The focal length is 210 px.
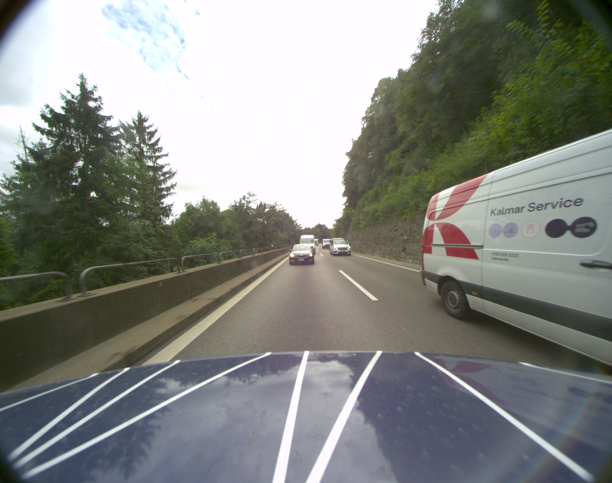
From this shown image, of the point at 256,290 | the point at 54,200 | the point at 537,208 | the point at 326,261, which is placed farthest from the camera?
the point at 326,261

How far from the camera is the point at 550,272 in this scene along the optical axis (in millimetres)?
2360

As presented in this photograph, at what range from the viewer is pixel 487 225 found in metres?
3.40

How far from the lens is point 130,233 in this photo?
12.8m

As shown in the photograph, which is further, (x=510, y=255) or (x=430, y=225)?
(x=430, y=225)

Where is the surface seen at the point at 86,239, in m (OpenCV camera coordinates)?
(-11.55, -0.22, 11.22)

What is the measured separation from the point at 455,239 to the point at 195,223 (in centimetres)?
2035

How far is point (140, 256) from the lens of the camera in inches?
529

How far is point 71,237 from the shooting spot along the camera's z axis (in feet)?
31.8

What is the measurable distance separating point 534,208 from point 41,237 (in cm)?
1756

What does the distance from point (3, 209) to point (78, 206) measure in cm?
954

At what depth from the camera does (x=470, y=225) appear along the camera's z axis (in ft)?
11.7

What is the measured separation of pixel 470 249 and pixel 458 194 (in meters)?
1.09

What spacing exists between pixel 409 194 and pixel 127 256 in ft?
63.1

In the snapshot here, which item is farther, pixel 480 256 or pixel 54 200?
pixel 54 200

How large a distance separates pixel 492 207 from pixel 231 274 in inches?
320

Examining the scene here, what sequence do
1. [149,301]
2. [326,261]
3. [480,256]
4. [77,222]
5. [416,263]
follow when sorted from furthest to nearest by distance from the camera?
[326,261], [77,222], [416,263], [149,301], [480,256]

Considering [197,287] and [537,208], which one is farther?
[197,287]

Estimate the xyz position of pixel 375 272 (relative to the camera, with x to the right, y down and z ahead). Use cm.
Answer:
(351, 144, 1100)

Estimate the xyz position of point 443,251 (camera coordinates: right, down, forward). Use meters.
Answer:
(2.69, 0.15, 4.24)

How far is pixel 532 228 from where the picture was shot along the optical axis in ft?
8.70

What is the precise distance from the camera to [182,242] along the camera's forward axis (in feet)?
61.2

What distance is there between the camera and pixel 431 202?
488 centimetres
